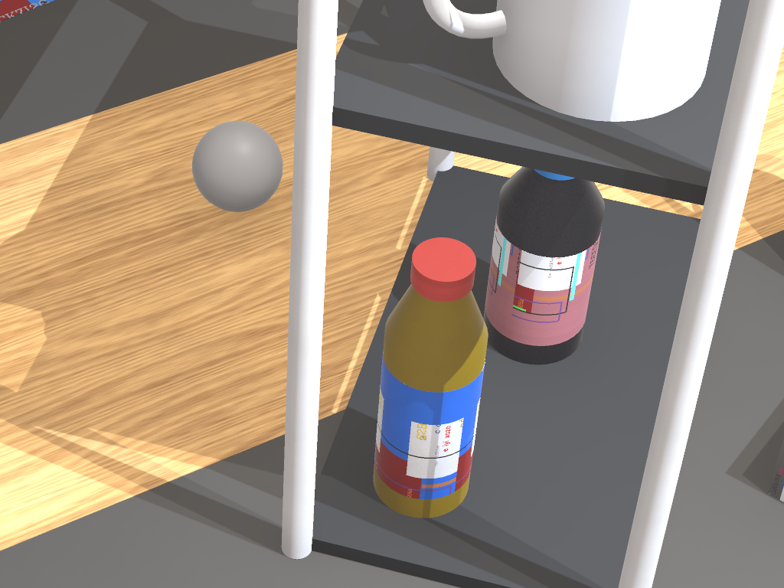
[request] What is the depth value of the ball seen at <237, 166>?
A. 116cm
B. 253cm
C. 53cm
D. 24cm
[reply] A
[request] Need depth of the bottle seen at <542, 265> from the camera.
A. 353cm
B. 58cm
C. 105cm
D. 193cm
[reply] C
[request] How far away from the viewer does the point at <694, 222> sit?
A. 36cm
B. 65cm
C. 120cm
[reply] C
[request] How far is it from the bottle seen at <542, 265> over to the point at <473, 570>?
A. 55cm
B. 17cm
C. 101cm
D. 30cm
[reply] B
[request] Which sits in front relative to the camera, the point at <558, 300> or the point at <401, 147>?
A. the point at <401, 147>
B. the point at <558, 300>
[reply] B
